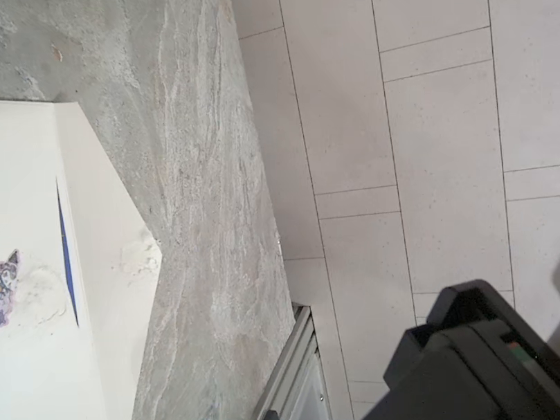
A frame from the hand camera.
In this image, the depth of the spot at (0, 111) is roughly 10.2 inches.
In this image, the depth of the spot at (230, 71) is roughly 22.6 inches.
In this image, the depth of the spot at (226, 151) is roughly 21.5 inches.
In this image, the depth of the spot at (352, 379) is roughly 32.3 inches.
In this image, the depth of the spot at (86, 358) is roughly 12.0 inches.
In this image, the depth of the spot at (396, 84) is roughly 25.4 inches.
